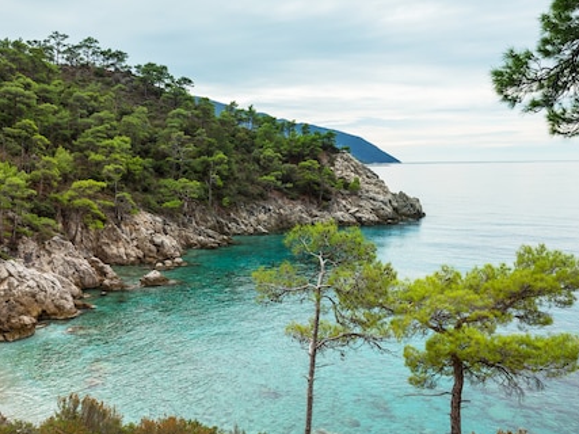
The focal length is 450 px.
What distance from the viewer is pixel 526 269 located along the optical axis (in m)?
11.7

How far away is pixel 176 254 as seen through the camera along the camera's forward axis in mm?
43747

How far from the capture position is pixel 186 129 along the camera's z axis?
212ft

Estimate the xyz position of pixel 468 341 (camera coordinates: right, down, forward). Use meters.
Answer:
(4.40, 3.04, 11.00)

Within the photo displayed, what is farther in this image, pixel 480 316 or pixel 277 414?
pixel 277 414

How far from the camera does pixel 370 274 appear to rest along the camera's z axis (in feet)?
43.2

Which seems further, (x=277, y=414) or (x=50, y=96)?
(x=50, y=96)

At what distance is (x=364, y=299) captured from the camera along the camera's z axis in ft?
43.4

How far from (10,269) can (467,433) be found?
76.8ft

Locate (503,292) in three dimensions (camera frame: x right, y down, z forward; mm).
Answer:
(5588, 1959, 11636)

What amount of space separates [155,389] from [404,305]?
1152 centimetres

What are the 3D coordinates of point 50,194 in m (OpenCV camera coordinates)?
(-18.50, -1.75, 36.05)

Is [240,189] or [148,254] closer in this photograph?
[148,254]

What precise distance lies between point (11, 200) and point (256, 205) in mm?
36983

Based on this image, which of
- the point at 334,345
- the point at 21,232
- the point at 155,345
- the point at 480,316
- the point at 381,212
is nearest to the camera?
the point at 480,316

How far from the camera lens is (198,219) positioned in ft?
181

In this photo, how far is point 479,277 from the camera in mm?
12334

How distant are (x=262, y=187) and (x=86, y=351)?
46107 mm

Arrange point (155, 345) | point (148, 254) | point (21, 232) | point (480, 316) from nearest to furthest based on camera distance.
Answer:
point (480, 316), point (155, 345), point (21, 232), point (148, 254)

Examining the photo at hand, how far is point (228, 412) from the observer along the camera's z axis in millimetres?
17131

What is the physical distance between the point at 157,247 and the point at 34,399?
27228 millimetres

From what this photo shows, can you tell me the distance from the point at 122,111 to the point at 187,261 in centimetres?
2917

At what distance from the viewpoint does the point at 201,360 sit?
22.1m
